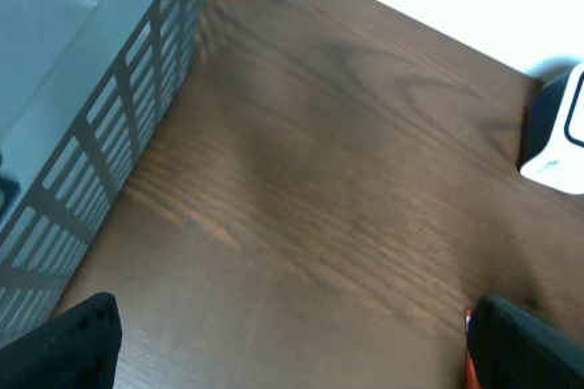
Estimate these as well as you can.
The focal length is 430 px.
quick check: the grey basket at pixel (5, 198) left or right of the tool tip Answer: Left
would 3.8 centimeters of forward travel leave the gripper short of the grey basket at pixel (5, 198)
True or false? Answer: True
